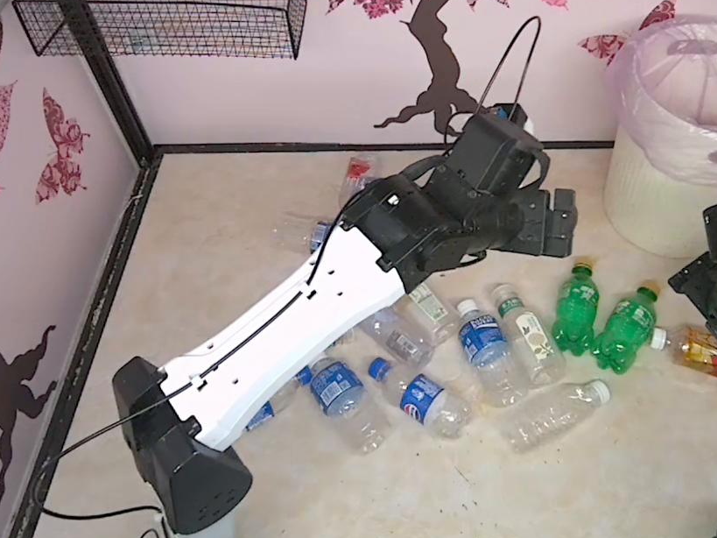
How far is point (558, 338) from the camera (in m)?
0.926
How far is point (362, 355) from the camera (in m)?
0.957
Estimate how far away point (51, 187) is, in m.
0.972
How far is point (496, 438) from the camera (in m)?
0.877
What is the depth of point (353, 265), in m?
0.467
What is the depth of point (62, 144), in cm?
100.1
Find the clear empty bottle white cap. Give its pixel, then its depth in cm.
(555, 408), 89.3 cm
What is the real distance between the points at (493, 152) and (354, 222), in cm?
12.1
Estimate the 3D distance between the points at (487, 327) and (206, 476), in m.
0.539
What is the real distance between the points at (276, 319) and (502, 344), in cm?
53.4
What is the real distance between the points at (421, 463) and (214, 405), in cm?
49.5
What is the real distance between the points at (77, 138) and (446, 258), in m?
0.826
